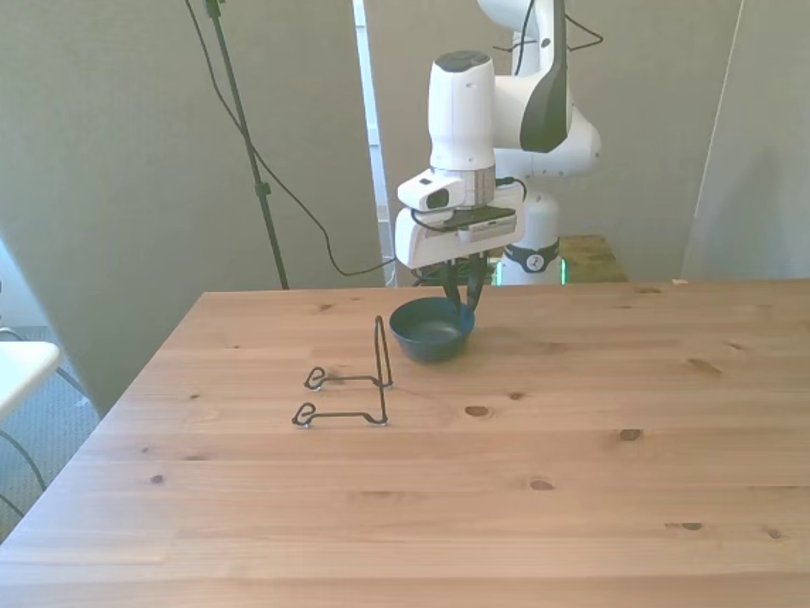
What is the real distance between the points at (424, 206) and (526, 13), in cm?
34.1
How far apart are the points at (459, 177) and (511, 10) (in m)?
0.299
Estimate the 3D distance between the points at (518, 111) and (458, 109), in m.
0.102
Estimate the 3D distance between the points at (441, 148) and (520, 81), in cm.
14.6
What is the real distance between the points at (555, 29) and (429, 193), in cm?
29.8
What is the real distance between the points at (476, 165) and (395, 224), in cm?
13.1
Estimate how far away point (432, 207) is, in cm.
70.2
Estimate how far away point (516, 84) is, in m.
0.726
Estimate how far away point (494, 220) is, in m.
0.785
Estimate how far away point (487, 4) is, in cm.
82.4
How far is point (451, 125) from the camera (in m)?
0.671
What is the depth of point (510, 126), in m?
0.732
